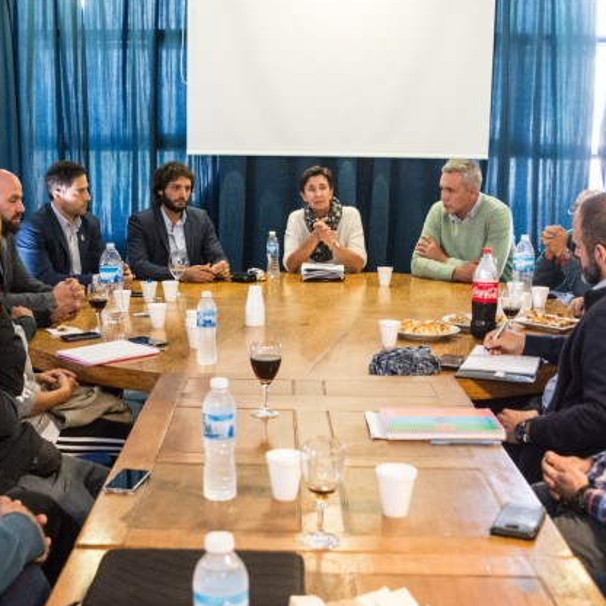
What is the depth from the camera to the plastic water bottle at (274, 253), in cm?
459.8
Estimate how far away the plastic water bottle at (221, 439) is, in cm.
175.0
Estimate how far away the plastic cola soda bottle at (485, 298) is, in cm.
326.0
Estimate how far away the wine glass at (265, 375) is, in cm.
216.7
